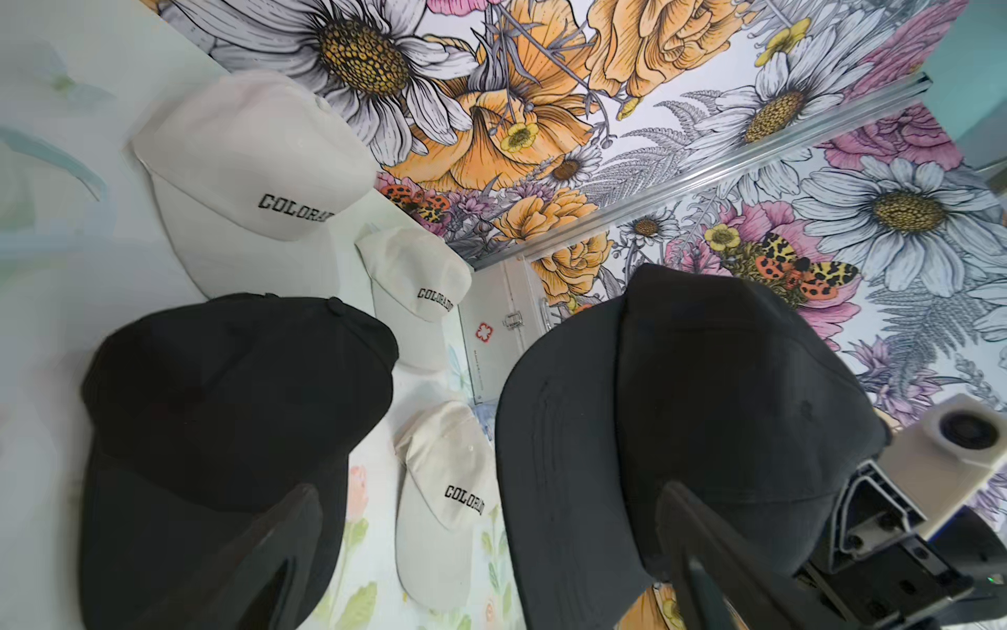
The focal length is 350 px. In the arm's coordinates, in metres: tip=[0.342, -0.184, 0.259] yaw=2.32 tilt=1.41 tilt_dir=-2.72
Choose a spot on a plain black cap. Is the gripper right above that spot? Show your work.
Plain black cap: pixel (236, 392)
Where the gripper would land: (40, 573)
Offset right in the picture ≈ 0.007 m
Offset up in the picture ≈ 0.080 m
Picture right, in the arm's axes = (cos(yaw), sin(yaw)) = (cos(2.32), sin(2.32)) = (-0.681, 0.732)
Picture up, in the arm's axes = (-sin(yaw), cos(yaw)) = (-0.732, -0.681)
Move = offset right * picture right + offset up * picture up = 0.007 * (-0.681, 0.732) + 0.080 * (-0.732, -0.681) = (-0.063, -0.049) m
Target = tip + move = (0.342, -0.184) + (-0.063, -0.049) = (0.279, -0.233) m
Distance to move = sqrt((-0.063)^2 + (-0.049)^2) = 0.080 m
Lined up (within 0.02 m)? 0.080 >= 0.02, so no
